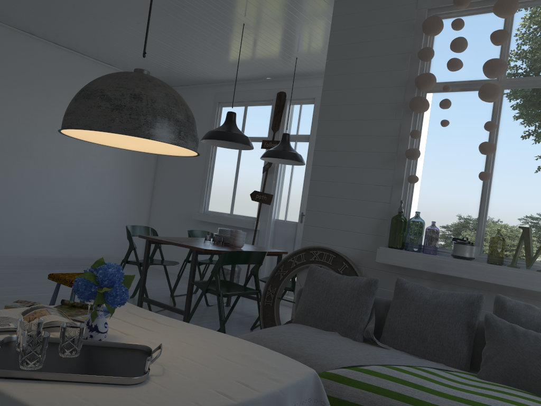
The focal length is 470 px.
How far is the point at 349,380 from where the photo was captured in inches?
107

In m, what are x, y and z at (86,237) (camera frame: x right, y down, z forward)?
(-3.35, 0.47, 8.55)

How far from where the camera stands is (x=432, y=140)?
3.99 m

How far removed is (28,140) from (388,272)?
20.5 ft

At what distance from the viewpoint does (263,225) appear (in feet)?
25.7

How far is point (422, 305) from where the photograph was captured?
10.9ft

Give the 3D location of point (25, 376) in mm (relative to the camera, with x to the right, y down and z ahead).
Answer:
(-808, 545, 1546)

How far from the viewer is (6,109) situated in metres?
7.23

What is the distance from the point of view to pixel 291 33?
5.92m

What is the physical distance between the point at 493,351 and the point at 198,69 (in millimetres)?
6664

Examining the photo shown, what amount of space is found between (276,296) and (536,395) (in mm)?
2386

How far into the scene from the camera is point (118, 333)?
2.21 metres

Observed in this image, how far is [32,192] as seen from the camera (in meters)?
7.68

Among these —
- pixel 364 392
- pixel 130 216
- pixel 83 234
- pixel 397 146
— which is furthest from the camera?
pixel 130 216

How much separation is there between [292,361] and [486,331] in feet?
5.02

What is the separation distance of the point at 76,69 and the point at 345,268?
630 centimetres

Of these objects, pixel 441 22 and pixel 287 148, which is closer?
pixel 441 22

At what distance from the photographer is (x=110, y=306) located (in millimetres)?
1996

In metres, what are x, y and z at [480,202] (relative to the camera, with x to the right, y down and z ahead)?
(1.67, -0.07, 3.72)

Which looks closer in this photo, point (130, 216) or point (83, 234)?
point (83, 234)

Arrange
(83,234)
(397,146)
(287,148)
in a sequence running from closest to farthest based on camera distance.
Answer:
(397,146), (287,148), (83,234)

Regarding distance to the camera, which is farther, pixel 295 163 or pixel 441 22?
pixel 295 163

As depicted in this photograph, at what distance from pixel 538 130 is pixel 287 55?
403 cm
